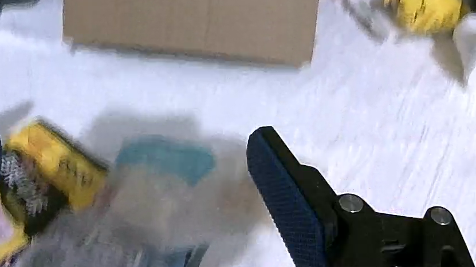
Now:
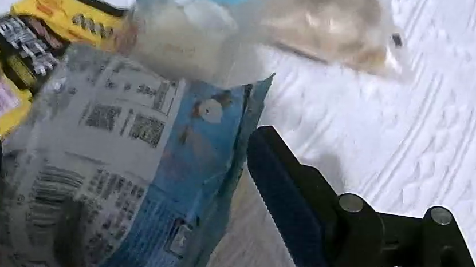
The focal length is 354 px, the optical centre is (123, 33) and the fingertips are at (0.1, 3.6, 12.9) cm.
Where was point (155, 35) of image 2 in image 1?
[127, 201]
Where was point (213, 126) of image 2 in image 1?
out of view
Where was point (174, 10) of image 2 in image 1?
[144, 180]
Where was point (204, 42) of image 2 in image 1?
[164, 211]
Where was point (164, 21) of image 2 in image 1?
[135, 189]
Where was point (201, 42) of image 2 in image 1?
[162, 211]
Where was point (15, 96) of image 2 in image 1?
[11, 227]
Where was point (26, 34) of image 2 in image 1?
[20, 173]
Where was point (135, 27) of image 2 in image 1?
[111, 190]
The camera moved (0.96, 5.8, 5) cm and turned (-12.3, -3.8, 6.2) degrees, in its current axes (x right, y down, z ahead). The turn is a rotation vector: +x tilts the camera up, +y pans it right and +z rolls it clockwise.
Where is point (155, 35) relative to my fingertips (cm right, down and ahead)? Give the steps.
In image 1: (127, 201)
Lens distortion: too large to triangulate
Estimated depth ≈ 17.8 cm
Right of the camera = (x − centre x) × depth / focal length = (155 − 123) × 17.8 / 354 = 1.6 cm
Down from the camera = (y − centre y) × depth / focal length = (35 − 33) × 17.8 / 354 = 0.1 cm
Offset = (right, down, depth) − fingertips = (1.6, 0.1, 17.8) − (0.1, 3.6, 12.9) = (1.5, -3.5, 4.9) cm
Would closing now pinch that exact spot? no
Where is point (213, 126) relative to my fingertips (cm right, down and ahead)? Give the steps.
In image 1: out of view, so can't triangulate
Estimated depth ≈ 11.4 cm
Right of the camera = (x − centre x) × depth / focal length = (213 − 123) × 11.4 / 354 = 2.9 cm
Down from the camera = (y − centre y) × depth / focal length = (126 − 33) × 11.4 / 354 = 3.0 cm
Offset = (right, down, depth) − fingertips = (2.9, 3.0, 11.4) − (0.1, 3.6, 12.9) = (2.8, -0.6, -1.5) cm
Would closing now pinch that exact spot? maybe
